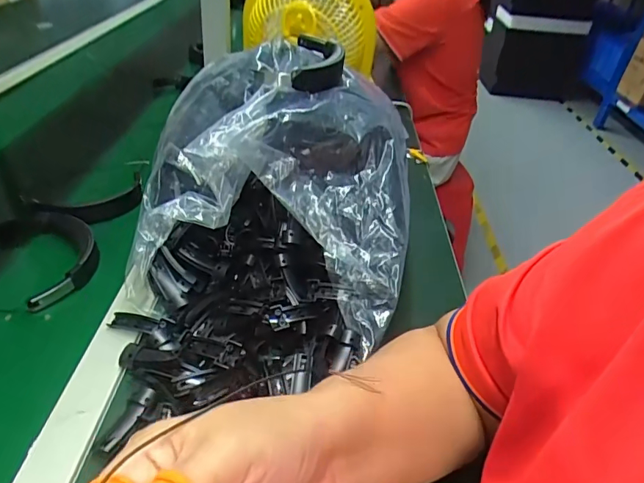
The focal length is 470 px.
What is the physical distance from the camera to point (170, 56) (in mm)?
1167

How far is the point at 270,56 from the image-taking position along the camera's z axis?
1.797 ft

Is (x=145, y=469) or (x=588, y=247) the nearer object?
(x=145, y=469)

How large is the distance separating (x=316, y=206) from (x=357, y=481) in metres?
0.31

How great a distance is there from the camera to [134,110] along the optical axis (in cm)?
104.5

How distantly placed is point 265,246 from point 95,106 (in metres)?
0.71

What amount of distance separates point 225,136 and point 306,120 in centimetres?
9.0

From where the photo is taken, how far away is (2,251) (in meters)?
0.55

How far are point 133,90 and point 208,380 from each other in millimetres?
814

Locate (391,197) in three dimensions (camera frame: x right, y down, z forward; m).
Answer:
(0.074, -0.047, 0.501)

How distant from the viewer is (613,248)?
0.749 ft

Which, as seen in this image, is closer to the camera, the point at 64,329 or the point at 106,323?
the point at 106,323

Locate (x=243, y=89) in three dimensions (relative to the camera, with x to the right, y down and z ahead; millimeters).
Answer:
(-89, -173, 530)

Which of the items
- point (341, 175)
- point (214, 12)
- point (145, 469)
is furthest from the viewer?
point (214, 12)

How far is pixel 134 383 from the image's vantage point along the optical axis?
0.41m

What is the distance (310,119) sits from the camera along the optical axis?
484 millimetres

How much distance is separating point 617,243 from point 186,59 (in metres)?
1.14

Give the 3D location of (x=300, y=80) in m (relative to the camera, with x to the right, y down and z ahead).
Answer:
(-0.024, -0.178, 0.517)

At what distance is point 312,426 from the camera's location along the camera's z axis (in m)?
0.21

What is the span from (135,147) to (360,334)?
1.714 feet

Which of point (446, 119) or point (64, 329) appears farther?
point (446, 119)

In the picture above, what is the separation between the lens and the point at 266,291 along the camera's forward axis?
0.48m

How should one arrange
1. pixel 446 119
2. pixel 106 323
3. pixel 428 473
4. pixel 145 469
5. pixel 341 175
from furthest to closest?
pixel 446 119, pixel 341 175, pixel 106 323, pixel 428 473, pixel 145 469
